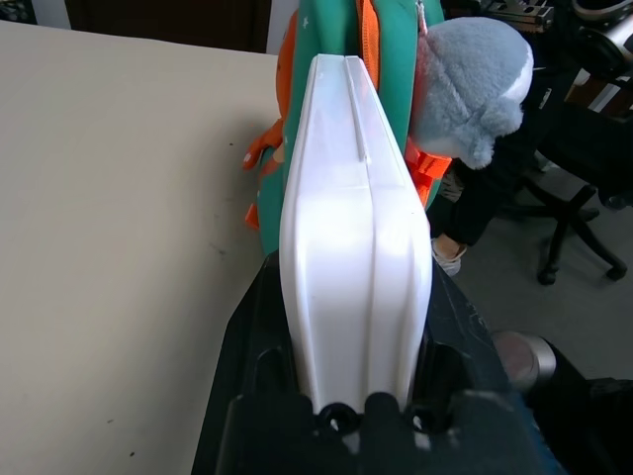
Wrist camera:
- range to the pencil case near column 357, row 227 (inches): 3
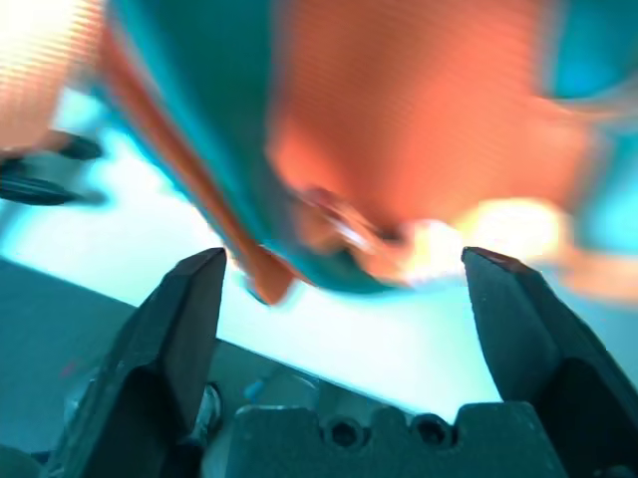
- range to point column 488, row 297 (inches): 4
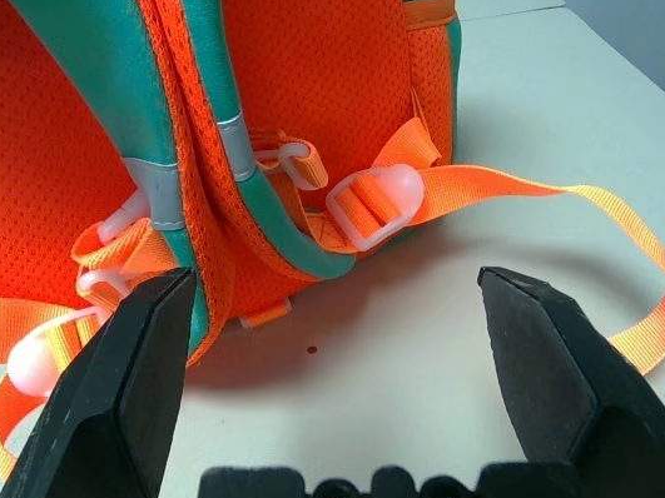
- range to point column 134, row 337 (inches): 4
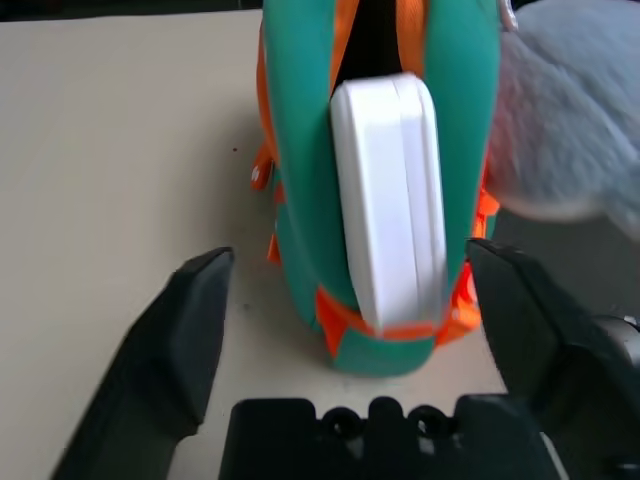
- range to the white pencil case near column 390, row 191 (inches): 5
